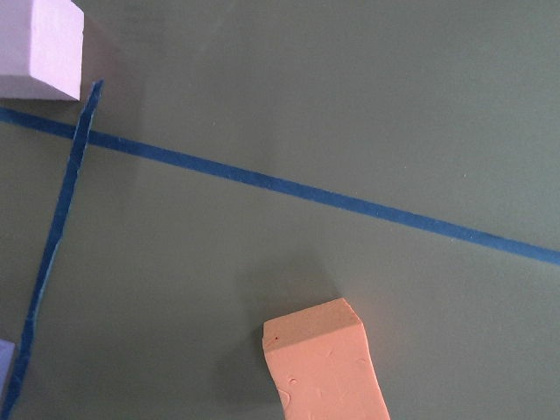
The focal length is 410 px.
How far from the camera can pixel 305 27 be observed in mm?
287

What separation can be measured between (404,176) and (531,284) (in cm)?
12.3

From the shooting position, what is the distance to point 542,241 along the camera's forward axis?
0.295m

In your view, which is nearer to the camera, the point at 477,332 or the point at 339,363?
the point at 339,363

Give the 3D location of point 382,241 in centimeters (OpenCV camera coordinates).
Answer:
(7.3, 2.0, 29.1)

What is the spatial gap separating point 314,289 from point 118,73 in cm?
20.5

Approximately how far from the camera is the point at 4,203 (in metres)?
0.281

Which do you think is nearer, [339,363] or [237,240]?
[339,363]

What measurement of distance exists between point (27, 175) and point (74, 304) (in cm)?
9.6

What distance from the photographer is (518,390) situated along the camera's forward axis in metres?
0.296

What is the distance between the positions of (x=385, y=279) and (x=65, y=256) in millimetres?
226

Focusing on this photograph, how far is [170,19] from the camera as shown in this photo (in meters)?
0.284

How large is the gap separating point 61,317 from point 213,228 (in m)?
0.122

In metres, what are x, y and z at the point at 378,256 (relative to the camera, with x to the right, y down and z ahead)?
(0.070, 0.032, 0.291)

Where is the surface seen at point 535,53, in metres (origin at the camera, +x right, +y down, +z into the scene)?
(0.185, -0.115, 0.293)

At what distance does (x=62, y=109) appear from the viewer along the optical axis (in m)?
0.282

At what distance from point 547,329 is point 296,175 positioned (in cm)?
21.6

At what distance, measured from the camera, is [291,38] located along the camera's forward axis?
0.287m

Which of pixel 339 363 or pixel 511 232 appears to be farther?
pixel 511 232

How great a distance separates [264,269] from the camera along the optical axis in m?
0.289

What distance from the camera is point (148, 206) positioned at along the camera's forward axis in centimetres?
28.5
